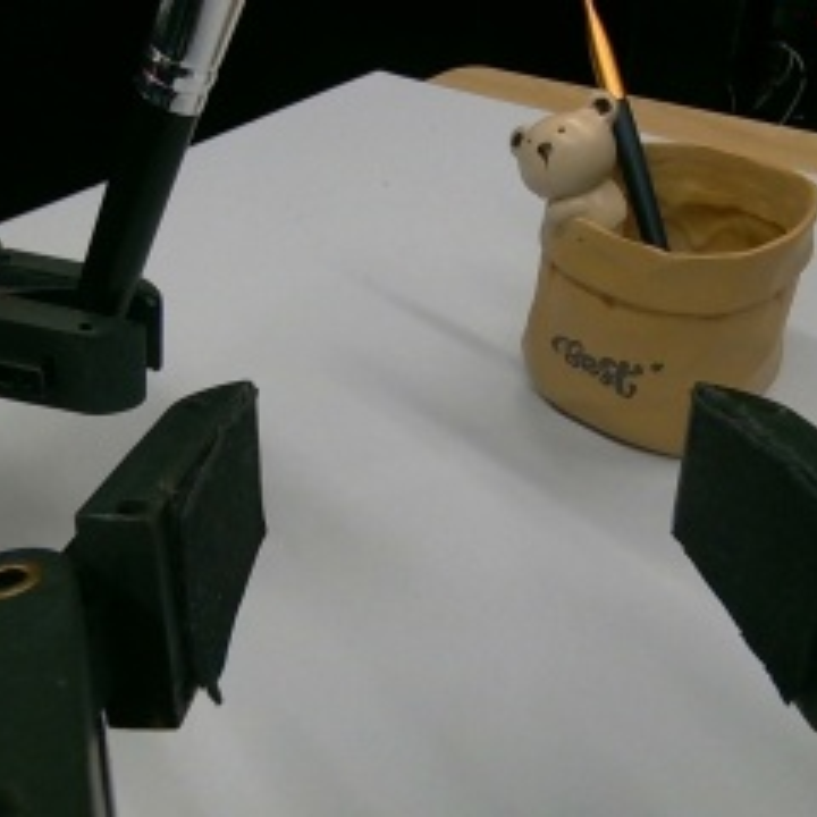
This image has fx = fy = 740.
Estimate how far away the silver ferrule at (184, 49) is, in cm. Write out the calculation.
Actual size ≈ 1.2 cm
Edge pixels: (152, 39), (220, 61)
Apparent size = √((220 - 152)² + (61 - 39)²) = 71 px
Depth = focal length · actual size / apparent size = 740 · 1.2 / 71 = 12.5 cm
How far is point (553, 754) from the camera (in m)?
0.18
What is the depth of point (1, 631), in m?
0.06
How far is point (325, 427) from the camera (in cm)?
27.5
